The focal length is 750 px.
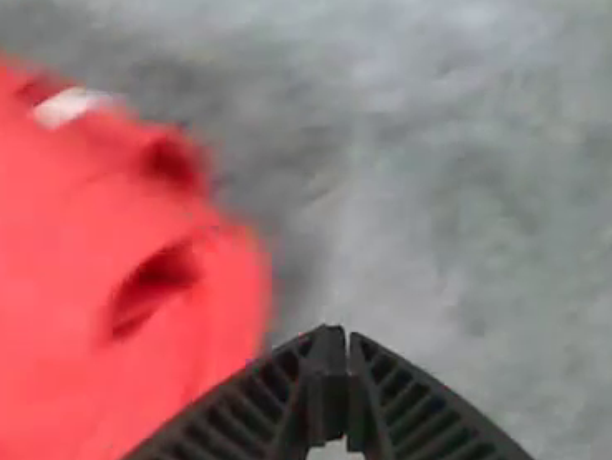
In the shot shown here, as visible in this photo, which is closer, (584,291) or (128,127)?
(128,127)

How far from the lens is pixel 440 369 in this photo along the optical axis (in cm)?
18.2

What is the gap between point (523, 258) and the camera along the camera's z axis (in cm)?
18.0

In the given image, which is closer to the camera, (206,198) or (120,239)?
(120,239)

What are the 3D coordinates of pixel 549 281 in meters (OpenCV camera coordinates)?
(0.061, 0.013, 0.181)

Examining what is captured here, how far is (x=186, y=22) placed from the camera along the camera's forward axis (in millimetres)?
175

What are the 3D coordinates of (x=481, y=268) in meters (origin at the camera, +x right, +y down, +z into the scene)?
(0.043, 0.009, 0.180)

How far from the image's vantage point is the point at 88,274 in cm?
15.7

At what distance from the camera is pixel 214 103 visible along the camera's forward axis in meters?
0.176

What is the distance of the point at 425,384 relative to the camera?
0.114 m

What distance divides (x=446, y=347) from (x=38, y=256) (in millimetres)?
94

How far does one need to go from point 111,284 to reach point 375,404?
0.223 ft

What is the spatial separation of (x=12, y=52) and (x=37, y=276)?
2.08 inches

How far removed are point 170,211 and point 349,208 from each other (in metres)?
0.044

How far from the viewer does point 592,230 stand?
0.180 metres

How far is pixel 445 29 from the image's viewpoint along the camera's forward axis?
17.6 cm

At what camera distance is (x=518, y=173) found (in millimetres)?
178

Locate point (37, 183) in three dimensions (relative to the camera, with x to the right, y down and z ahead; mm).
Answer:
(-52, -9, 155)

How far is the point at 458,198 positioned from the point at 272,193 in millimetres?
45

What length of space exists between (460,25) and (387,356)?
0.091 metres
